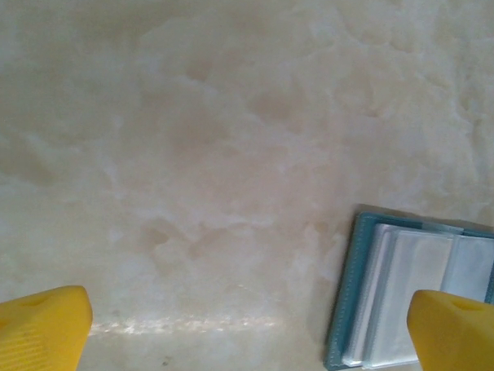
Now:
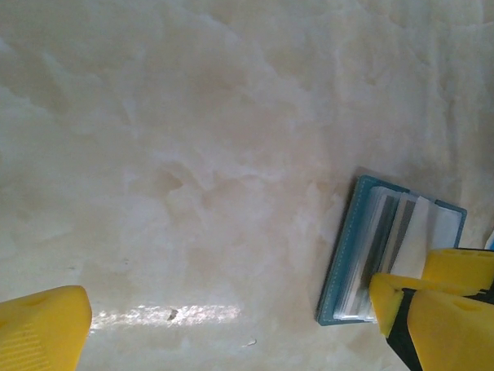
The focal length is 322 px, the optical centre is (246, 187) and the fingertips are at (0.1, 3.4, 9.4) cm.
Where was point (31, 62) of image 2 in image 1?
[17, 144]
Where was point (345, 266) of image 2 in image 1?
[351, 306]
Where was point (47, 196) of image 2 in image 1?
[38, 260]
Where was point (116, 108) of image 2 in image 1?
[99, 175]
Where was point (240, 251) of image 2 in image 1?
[234, 298]
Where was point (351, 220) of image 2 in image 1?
[353, 259]
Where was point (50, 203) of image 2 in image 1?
[41, 266]
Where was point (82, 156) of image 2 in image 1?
[69, 222]
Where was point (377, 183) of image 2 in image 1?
[380, 220]
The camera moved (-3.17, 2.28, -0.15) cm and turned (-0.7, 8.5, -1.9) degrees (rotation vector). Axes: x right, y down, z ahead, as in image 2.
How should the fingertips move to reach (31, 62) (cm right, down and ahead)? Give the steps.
Match in image 1: (17, 144)
Lens distortion: small
With the camera's turn undone = (17, 144) rotated by (0.7, -8.5, 1.9) degrees = (-63, 125)
Disparity in x = -63 - 31 = -94 px
Pixels from centre = -63 - 246 = -309 px
Depth = (focal length * move right - pixels from centre * move ahead) / disparity = (322 * (-3.17) - (-309) * (-0.15)) / (-94) = (-1020.74 - 46.35) / (-94) = -1067.09 / (-94) = 11.4 cm
Right of the camera = (x - centre x) * depth / focal length = (31 - 246) * 11.4 / 322 = -7.6 cm
Down from the camera = (y - centre y) * depth / focal length = (62 - 187) * 11.4 / 322 = -4.4 cm
Offset = (right, down, depth) - fingertips = (-7.6, -4.4, 11.4) - (0.1, 3.4, 9.4) = (-7.7, -7.8, 2.0) cm
Between the fingers? no
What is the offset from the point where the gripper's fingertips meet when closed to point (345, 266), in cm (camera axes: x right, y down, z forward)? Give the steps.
Match in image 1: (351, 306)
Lens distortion: small
With the camera's turn undone = (351, 306) rotated by (0.7, -8.5, 1.9) degrees = (296, 300)
Disparity in x = 296 - 345 = -49 px
Pixels from centre = 296 - 246 = 50 px
Depth = (focal length * move right - pixels from centre * move ahead) / disparity = (322 * (-3.17) - 50 * (-0.15)) / (-49) = (-1020.74 - (-7.5)) / (-49) = -1013.24 / (-49) = 20.7 cm
Right of the camera = (x - centre x) * depth / focal length = (345 - 246) * 20.7 / 322 = 6.4 cm
Down from the camera = (y - centre y) * depth / focal length = (266 - 187) * 20.7 / 322 = 5.1 cm
Offset = (right, down, depth) - fingertips = (6.4, 5.1, 20.7) - (0.1, 3.4, 9.4) = (6.3, 1.7, 11.3) cm
Between the fingers? no
